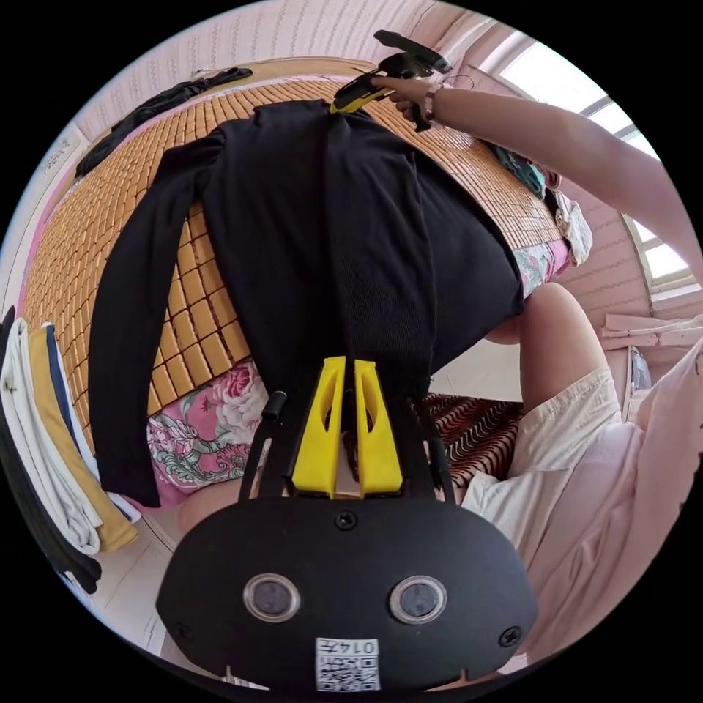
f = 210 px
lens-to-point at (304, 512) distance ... 4.7 cm
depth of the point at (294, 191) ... 20.2 cm
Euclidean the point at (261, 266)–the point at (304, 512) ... 22.0 cm
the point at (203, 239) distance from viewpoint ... 17.9 cm
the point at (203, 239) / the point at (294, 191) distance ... 12.6 cm
